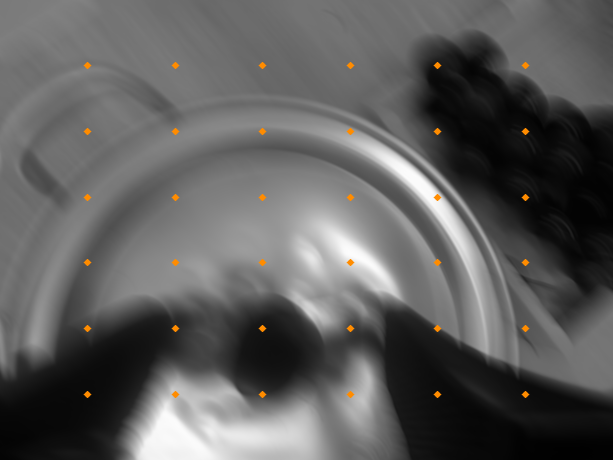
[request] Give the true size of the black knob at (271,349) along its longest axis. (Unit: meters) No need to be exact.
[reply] 0.03 meters
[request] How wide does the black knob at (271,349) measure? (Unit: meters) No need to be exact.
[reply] 0.02 meters
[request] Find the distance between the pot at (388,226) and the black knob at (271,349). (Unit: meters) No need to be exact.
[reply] 0.07 meters
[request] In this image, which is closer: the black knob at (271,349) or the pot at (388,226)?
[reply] the black knob
